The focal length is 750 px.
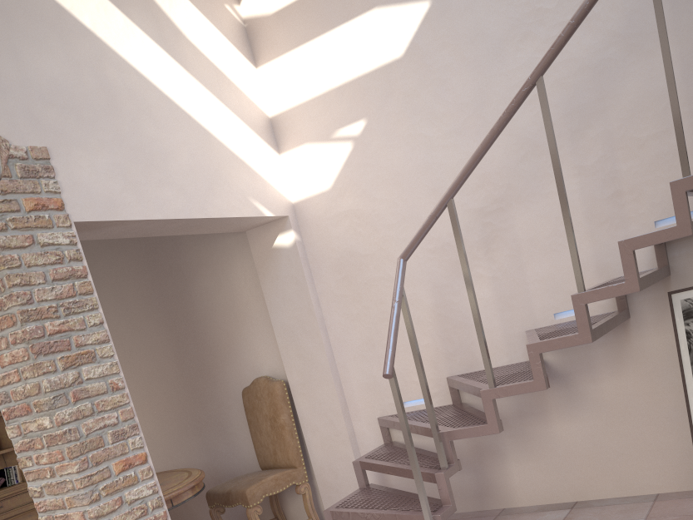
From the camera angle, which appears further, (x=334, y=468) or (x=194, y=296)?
(x=194, y=296)

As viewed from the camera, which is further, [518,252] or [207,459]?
[207,459]

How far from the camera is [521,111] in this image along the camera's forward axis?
4629 millimetres

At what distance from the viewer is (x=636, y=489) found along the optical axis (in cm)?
434

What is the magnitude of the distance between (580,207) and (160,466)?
4048 mm

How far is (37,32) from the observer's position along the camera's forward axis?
4045 millimetres

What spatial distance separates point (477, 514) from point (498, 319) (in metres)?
1.30

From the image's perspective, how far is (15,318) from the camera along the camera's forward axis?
346 centimetres

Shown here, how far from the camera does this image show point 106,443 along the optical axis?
3564 millimetres

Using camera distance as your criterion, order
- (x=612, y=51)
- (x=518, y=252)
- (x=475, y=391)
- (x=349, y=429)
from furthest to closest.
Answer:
(x=349, y=429) > (x=518, y=252) > (x=612, y=51) > (x=475, y=391)

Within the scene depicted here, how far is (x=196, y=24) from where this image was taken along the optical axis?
5115 mm

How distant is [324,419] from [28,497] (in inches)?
101

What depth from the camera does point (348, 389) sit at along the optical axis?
210 inches

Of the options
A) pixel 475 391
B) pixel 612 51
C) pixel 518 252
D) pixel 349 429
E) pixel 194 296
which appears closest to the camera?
pixel 475 391

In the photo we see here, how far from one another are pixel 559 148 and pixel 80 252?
8.65 ft

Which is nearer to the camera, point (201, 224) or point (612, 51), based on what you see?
point (612, 51)

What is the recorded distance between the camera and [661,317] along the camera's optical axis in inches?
167

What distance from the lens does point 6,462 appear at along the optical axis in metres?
6.13

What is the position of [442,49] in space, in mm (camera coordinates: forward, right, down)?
(4858, 566, -1179)

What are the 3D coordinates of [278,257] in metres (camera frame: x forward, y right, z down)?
(5.46, -0.47, -0.01)

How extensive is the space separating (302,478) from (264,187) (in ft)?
6.64

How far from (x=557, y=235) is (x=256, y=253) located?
6.96ft

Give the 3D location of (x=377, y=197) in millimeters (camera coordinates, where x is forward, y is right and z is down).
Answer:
(5134, 202, -382)
